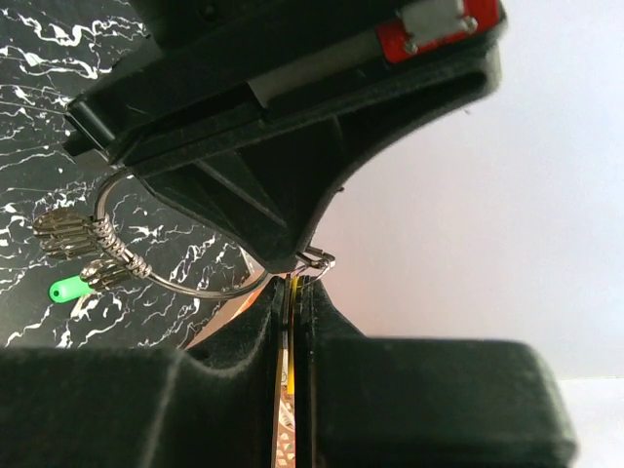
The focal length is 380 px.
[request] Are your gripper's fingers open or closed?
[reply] Closed, or very nearly so.
[request] What depth does the camera see the green-headed key at (x=66, y=290) at? Use m. Roughly is fine.
[reply] About 0.39 metres
[request] Tell me how far into the scene pixel (x=500, y=178) sits, measured from the camera. Use m. Roughly is fine.
[reply] About 0.63 metres
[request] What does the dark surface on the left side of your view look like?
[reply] It is black with white, marble-like veins.
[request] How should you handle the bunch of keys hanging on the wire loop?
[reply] Move it slowly and keep the loop clear of other objects so the keys don't swing or snag.
